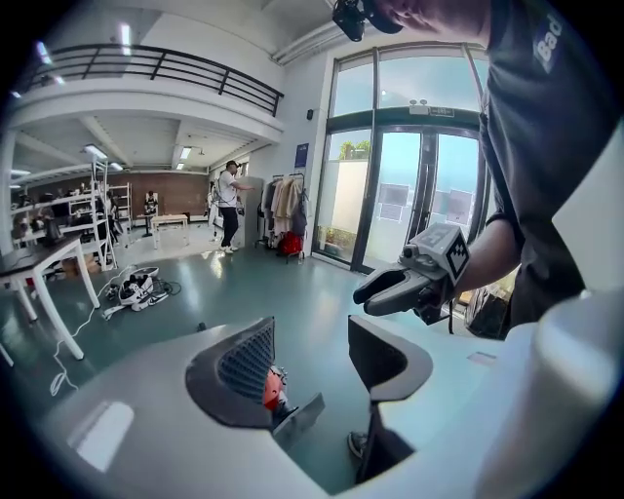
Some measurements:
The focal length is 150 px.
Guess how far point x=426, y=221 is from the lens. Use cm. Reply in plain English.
The depth of point x=426, y=221 is 165 centimeters.
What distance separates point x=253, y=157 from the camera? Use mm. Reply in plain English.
The z-distance from the camera to point x=253, y=157 is 3366 millimeters.
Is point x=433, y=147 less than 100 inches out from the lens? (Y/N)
Y.
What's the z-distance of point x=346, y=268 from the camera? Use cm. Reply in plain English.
Point x=346, y=268 sits 250 centimeters from the camera.
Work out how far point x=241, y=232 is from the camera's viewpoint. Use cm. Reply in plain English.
Along the camera's viewing axis, point x=241, y=232 is 328 centimeters out.
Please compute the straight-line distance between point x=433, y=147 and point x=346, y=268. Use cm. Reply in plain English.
The 3D distance between point x=433, y=147 and point x=346, y=268 comes to 227 centimeters.
